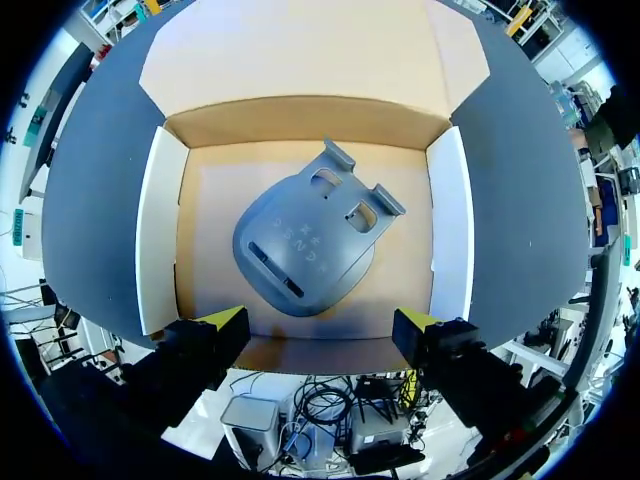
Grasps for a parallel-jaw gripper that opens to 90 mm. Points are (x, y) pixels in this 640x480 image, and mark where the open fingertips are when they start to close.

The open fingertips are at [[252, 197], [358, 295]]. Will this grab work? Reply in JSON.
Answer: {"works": true}

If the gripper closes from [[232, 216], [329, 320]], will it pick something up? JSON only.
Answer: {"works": true}

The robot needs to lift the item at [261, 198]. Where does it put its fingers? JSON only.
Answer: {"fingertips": [[259, 189], [365, 289]]}

